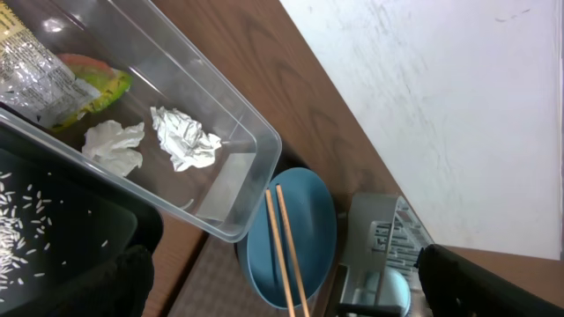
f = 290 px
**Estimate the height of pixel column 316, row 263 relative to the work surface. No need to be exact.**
0.03 m

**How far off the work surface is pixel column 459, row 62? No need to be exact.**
0.23 m

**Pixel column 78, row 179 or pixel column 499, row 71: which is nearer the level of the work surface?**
pixel column 78, row 179

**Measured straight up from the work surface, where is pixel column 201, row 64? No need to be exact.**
0.09 m

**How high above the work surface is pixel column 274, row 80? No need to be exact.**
0.00 m

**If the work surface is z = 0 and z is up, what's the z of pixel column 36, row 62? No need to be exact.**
0.04 m

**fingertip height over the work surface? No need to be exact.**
0.26 m

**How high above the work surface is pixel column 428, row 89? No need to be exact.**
0.17 m

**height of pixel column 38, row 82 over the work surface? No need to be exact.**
0.03 m

